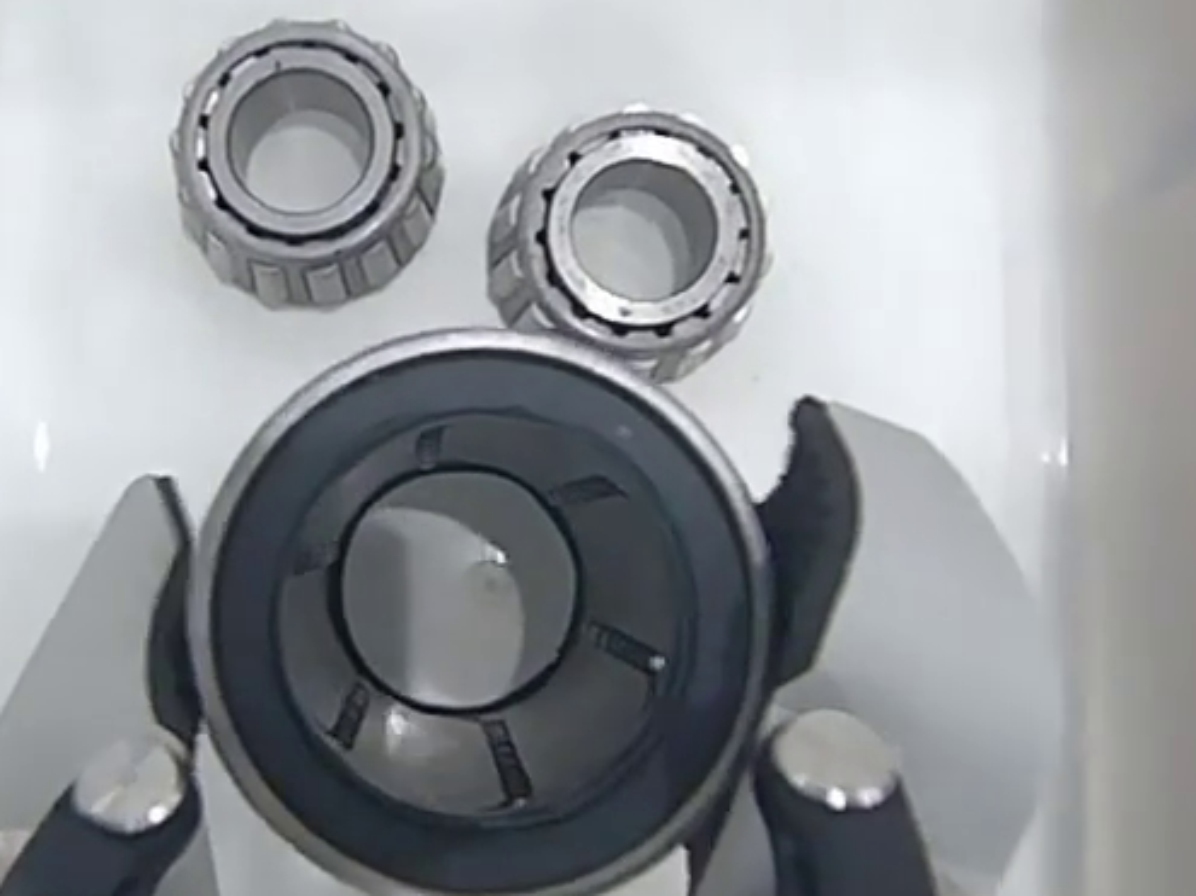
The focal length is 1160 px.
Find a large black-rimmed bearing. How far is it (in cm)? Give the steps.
Pixel: (443, 766)
Endpoints: (194, 624), (767, 624)
Span in pixels = 767 - 194 = 573 px
Actual span: about 5.2 cm
Distance from the camera = focal length * actual span / span in pixels = 1160 * 5.2 / 573 = 10.5 cm
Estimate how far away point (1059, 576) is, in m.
0.167
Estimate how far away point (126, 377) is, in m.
0.170
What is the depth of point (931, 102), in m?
0.168
